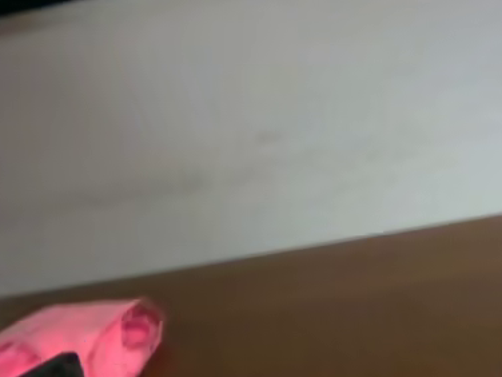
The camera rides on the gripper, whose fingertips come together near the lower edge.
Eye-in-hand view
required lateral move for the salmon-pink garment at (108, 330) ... left
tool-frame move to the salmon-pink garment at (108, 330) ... left: 18.7 cm, down: 21.2 cm, forward: 26.2 cm
